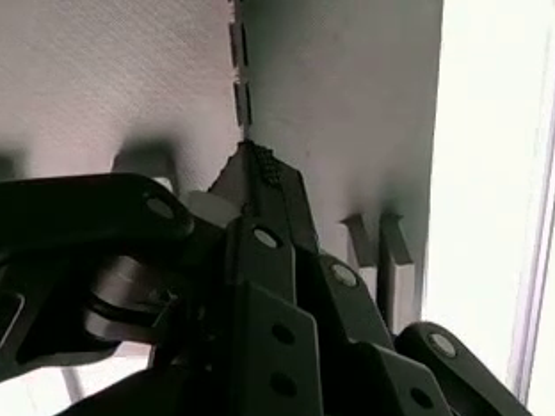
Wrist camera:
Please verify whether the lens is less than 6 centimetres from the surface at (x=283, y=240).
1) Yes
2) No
2) No
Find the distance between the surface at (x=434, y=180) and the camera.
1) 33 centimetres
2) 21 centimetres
2) 21 centimetres
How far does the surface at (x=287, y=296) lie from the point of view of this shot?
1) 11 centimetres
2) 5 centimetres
1) 11 centimetres
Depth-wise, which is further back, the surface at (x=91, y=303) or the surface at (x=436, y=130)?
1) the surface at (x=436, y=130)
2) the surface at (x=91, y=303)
1) the surface at (x=436, y=130)
